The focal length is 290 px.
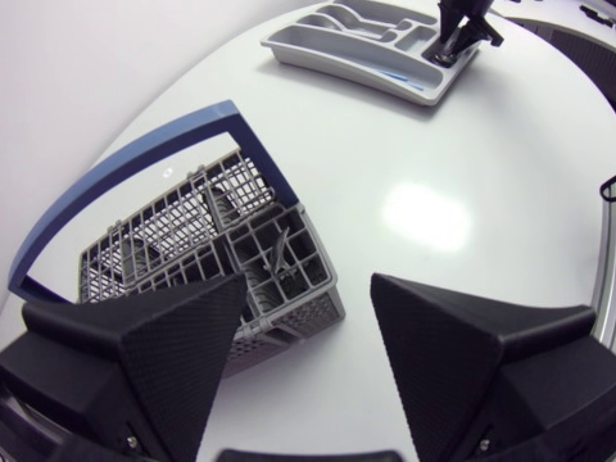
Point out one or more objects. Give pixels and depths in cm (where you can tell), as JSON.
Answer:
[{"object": "blue handle", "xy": [143, 148], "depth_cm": 11.9}, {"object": "cutlery basket", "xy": [186, 238]}]

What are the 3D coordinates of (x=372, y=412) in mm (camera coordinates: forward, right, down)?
(227, 59, 169)

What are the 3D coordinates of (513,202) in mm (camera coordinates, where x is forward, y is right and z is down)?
(285, 247, -30)

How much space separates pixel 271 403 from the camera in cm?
24.9

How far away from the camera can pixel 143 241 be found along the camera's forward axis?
0.726ft

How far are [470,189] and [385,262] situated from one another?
0.459 feet

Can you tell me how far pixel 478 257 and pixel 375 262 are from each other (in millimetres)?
112

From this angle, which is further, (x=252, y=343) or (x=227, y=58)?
(x=227, y=58)

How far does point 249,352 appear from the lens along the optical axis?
0.224 metres

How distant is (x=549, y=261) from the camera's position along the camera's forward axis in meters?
0.243

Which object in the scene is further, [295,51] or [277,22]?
[277,22]

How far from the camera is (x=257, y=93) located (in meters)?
0.480

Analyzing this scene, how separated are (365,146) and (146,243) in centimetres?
28.6

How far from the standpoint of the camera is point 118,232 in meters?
0.231

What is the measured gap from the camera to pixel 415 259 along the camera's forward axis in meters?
0.286

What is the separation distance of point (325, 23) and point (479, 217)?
1.658 ft

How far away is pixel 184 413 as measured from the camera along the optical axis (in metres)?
0.064

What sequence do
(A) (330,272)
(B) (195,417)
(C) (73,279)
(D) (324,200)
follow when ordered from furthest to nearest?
(C) (73,279), (D) (324,200), (A) (330,272), (B) (195,417)
